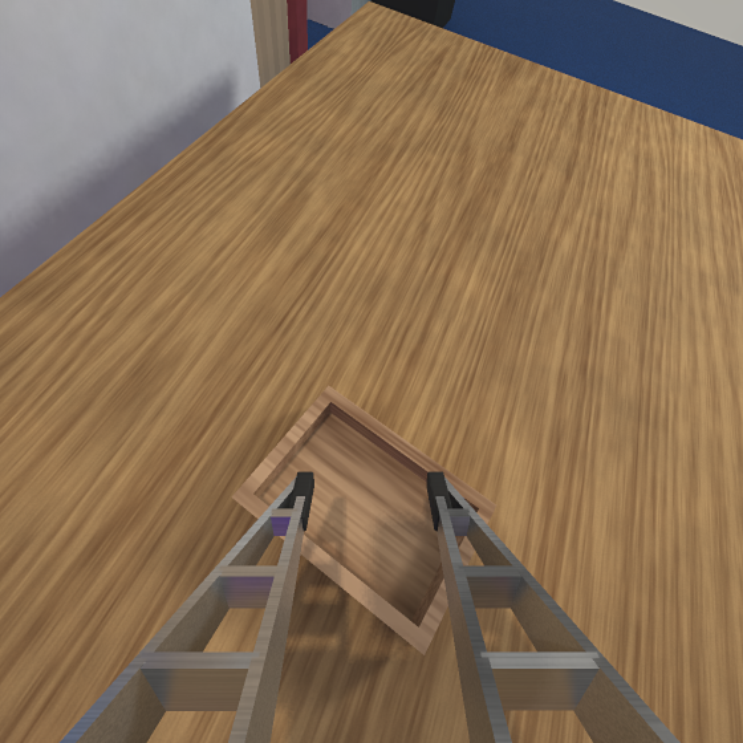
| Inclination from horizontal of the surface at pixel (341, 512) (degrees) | 0 |
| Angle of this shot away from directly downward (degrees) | 28 |
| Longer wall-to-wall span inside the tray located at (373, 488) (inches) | 4 |
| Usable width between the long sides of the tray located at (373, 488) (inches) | 3 |
